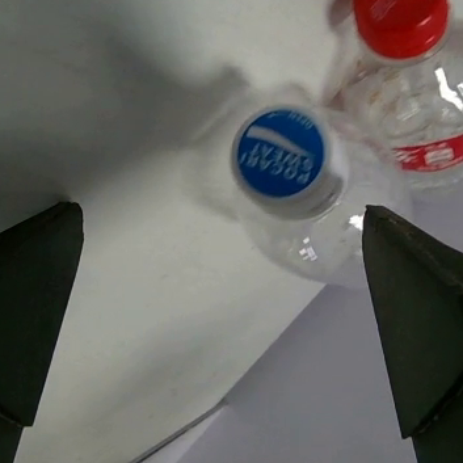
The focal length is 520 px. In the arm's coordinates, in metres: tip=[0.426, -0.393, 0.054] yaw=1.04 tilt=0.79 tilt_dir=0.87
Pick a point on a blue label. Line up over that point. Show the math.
Blue label: at (281, 151)
Spot straight below the gripper: (154, 152)
Gap right in the image ≈ 0.019 m
Gap up in the image ≈ 0.018 m
Image right, in the arm's axes = (cos(yaw), sin(yaw)) = (cos(1.04), sin(1.04)) = (0.506, 0.862)
Image up, in the arm's axes = (-sin(yaw), cos(yaw)) = (-0.862, 0.506)
Move = gap right × image right + gap up × image up = 0.019 × (0.506, 0.862) + 0.018 × (-0.862, 0.506) = (-0.006, 0.025) m
New position = tip + move = (0.426, -0.393) + (-0.006, 0.025) = (0.420, -0.368) m
Length of the move = √((-0.006)² + 0.025²) = 0.026 m
Lined up before moving (within 0.02 m)? 0.026 ≥ 0.02, so no
